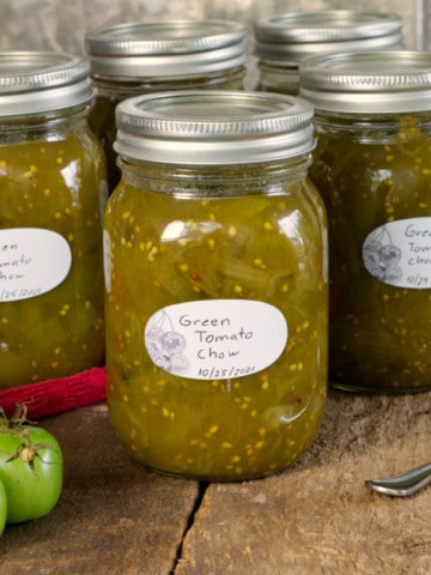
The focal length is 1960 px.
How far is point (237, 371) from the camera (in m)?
0.71
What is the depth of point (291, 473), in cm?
73.5
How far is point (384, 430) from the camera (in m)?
0.77
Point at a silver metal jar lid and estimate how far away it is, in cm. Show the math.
Location: (212, 128)
Edges: (119, 128), (310, 126)
Size in the image = √((310 − 119)² + (128 − 126)²) = 191 px
True size ≈ 6.8 cm
Distance from the camera = focal length × true size ÷ size in the image = 1960 × 6.8 ÷ 191 = 69.8 cm
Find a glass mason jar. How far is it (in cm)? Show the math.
Location: (216, 285)
Edges: (212, 91), (216, 479)
Size in the image = √((216 − 212)² + (479 − 91)²) = 388 px
True size ≈ 13.9 cm
Distance from the camera = focal length × true size ÷ size in the image = 1960 × 13.9 ÷ 388 = 70.2 cm
